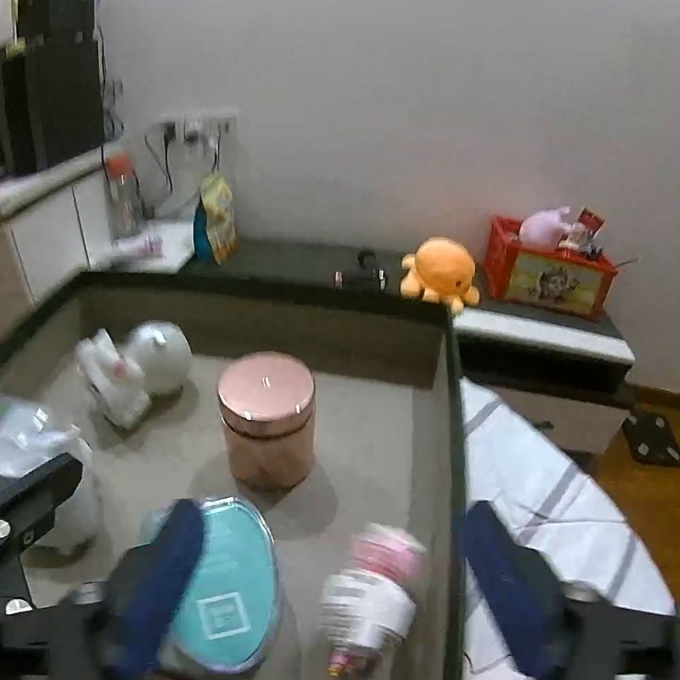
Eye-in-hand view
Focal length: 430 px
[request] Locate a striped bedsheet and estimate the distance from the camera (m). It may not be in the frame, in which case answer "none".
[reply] x=550, y=512, 0.207 m
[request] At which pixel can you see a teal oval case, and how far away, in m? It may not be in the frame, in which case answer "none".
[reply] x=228, y=589, 0.139 m
